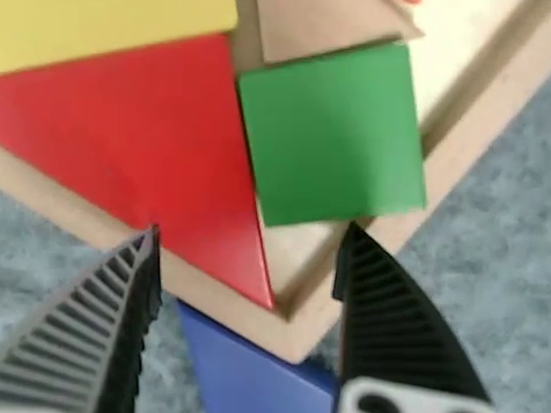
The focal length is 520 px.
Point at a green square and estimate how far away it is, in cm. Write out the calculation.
Pixel: (330, 120)
Opposite edges: (250, 148), (417, 124)
Apparent size = sqrt((417 - 250)^2 + (148 - 124)^2) = 169 px
Real size ≈ 3.4 cm
Distance = focal length * real size / apparent size = 520 * 3.4 / 169 = 10.5 cm
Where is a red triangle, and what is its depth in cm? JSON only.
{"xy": [138, 130], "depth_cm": 11.2}
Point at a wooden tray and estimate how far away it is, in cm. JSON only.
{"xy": [502, 12], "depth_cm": 10.8}
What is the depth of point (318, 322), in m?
0.13
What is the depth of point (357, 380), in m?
0.08
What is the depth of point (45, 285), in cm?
13.6
